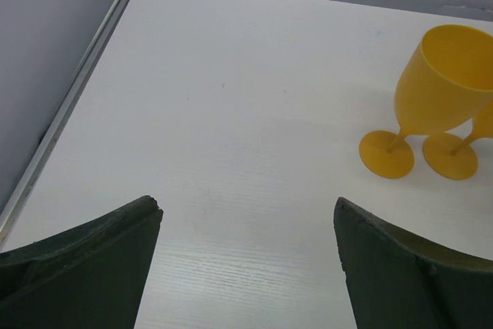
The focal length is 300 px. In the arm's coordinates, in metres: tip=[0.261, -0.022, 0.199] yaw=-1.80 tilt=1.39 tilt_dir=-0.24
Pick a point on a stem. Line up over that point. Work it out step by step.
Stem: pixel (471, 137)
Going straight down, the gripper lands at: (241, 269)
Offset right in the picture ≈ 0.267 m
Offset up in the picture ≈ 0.144 m
Picture right, in the arm's axes = (cos(yaw), sin(yaw)) = (cos(-1.80), sin(-1.80)) = (-0.227, -0.974)
Picture up, in the arm's axes = (-sin(yaw), cos(yaw)) = (0.974, -0.227)
Move = offset right * picture right + offset up * picture up = 0.267 * (-0.227, -0.974) + 0.144 * (0.974, -0.227) = (0.080, -0.293) m
New position = tip + move = (0.261, -0.022) + (0.080, -0.293) = (0.341, -0.315) m
Length of the move = sqrt(0.080^2 + (-0.293)^2) = 0.304 m
Lined up to begin with (within 0.02 m)? 0.304 >= 0.02, so no
